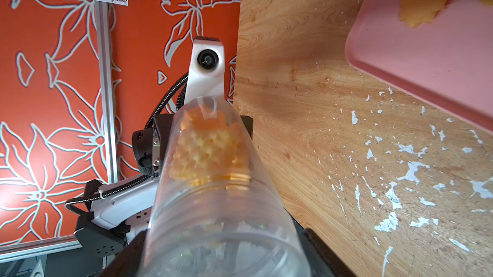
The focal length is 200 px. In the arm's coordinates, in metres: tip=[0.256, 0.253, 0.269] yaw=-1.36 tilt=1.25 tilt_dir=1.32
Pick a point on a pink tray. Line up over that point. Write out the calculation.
Pink tray: at (440, 59)
Going straight down, the gripper lands at: (490, 185)
Offset right in the picture ≈ -0.035 m
Offset up in the picture ≈ 0.115 m
Picture right, in the arm's axes = (cos(yaw), sin(yaw)) = (cos(-1.36), sin(-1.36)) = (0.209, -0.978)
Picture up, in the arm's axes = (-sin(yaw), cos(yaw)) = (0.978, 0.209)
Move = offset right × picture right + offset up × picture up = -0.035 × (0.209, -0.978) + 0.115 × (0.978, 0.209) = (0.105, 0.058) m
Target = tip + move = (0.256, 0.253) + (0.105, 0.058) = (0.361, 0.311) m
Distance to move = √(0.105² + 0.058²) = 0.120 m
Lined up before the move (within 0.02 m)? 0.120 ≥ 0.02, so no
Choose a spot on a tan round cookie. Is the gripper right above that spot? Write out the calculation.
Tan round cookie: at (424, 2)
Going straight down, the gripper lands at: (490, 185)
Offset right in the picture ≈ -0.042 m
Offset up in the picture ≈ 0.172 m
Picture right, in the arm's axes = (cos(yaw), sin(yaw)) = (cos(-1.36), sin(-1.36)) = (0.209, -0.978)
Picture up, in the arm's axes = (-sin(yaw), cos(yaw)) = (0.978, 0.209)
Move = offset right × picture right + offset up × picture up = -0.042 × (0.209, -0.978) + 0.172 × (0.978, 0.209) = (0.159, 0.077) m
Target = tip + move = (0.256, 0.253) + (0.159, 0.077) = (0.415, 0.330) m
Distance to move = √(0.159² + 0.077²) = 0.177 m
Lined up (within 0.02 m)? 0.177 ≥ 0.02, so no
